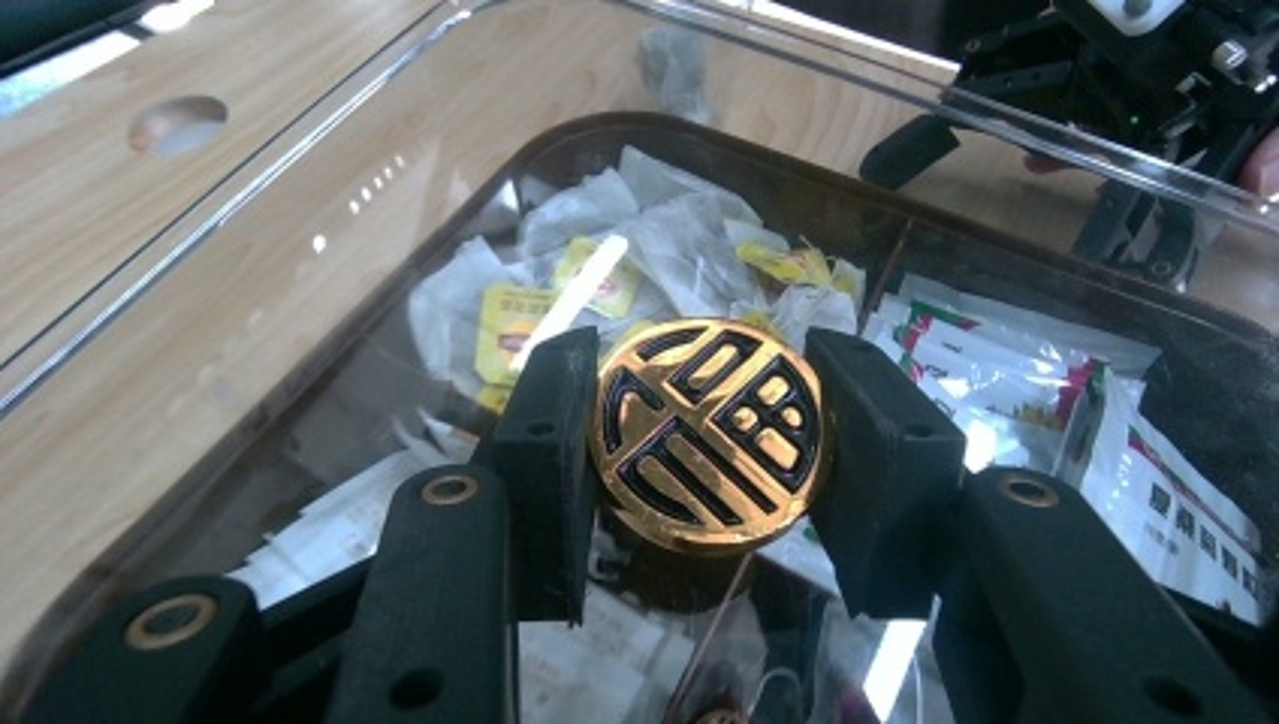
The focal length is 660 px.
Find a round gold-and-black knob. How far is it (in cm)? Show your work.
Position in the image: (710, 429)
Edges: (707, 318), (707, 553)
Size in pixels = 553 - 318 = 235 px
Real size: about 3.4 cm
Distance from the camera = focal length * real size / size in pixels = 660 * 3.4 / 235 = 9.5 cm
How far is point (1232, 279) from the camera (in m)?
0.27
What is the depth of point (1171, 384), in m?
0.20
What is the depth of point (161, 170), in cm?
31.9
